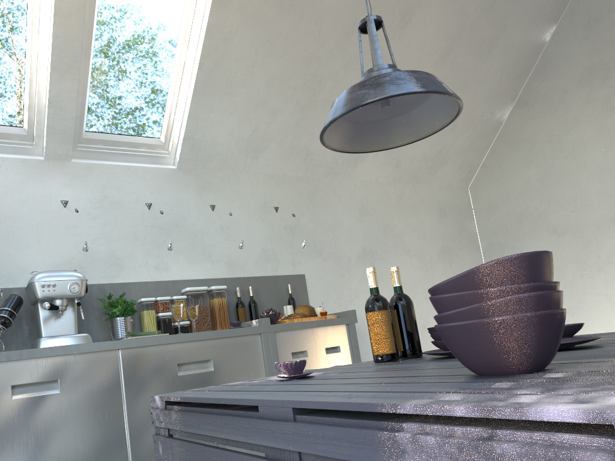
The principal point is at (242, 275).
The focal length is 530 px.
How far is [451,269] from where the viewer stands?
5.40 meters

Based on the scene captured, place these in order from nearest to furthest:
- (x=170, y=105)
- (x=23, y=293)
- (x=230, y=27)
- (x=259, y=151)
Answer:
(x=23, y=293)
(x=230, y=27)
(x=170, y=105)
(x=259, y=151)

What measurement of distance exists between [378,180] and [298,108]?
1306mm

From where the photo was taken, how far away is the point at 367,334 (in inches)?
185

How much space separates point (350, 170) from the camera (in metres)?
4.88

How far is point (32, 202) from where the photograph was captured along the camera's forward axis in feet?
11.5

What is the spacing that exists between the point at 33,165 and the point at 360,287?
9.42 ft

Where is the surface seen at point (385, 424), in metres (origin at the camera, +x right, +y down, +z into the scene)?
(0.21, 0.22, 0.79)

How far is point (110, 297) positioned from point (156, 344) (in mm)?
676

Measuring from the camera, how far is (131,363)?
308cm

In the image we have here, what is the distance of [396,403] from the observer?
77 cm

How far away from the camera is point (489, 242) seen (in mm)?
5612

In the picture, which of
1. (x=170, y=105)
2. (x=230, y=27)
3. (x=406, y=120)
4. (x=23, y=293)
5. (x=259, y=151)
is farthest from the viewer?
(x=259, y=151)

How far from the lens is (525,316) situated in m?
0.89

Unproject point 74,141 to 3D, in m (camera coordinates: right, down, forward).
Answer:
(-1.17, -0.94, 3.71)

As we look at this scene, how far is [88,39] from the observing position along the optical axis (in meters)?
3.41

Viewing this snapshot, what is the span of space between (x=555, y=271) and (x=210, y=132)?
3.53 m

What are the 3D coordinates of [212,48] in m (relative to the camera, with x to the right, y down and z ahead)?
(-0.19, -1.57, 3.64)

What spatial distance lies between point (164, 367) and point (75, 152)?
5.59ft

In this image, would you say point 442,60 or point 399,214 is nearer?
point 442,60

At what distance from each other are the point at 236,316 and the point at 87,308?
1.14 metres

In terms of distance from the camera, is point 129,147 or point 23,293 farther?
point 129,147
